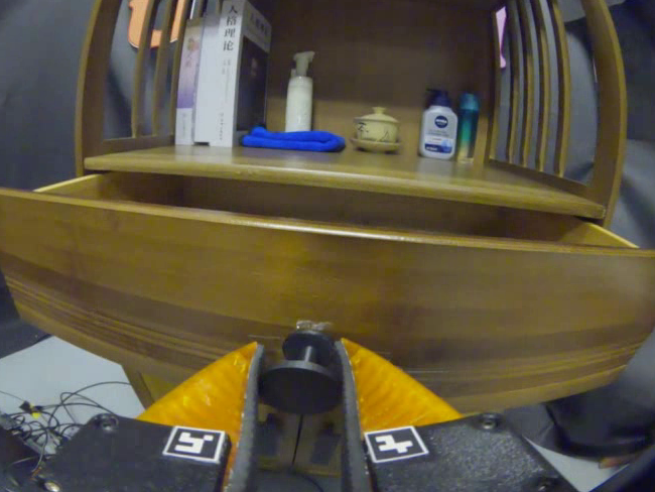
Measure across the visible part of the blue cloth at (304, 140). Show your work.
Physical span ~ 14.4 cm
Opposite edges: (246, 136), (345, 143)
Apparent span = sqrt((345 - 246)**2 + (143 - 136)**2) = 99 px
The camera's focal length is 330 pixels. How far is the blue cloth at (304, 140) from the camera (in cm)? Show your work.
Depth = focal length * physical span / apparent span = 330 * 14.4 / 99 = 48.0 cm
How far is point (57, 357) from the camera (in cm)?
89.7
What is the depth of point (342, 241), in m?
0.133
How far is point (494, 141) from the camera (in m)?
0.498
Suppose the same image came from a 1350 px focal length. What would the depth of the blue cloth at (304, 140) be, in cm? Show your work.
Depth = focal length * physical span / apparent span = 1350 * 14.4 / 99 = 196.4 cm
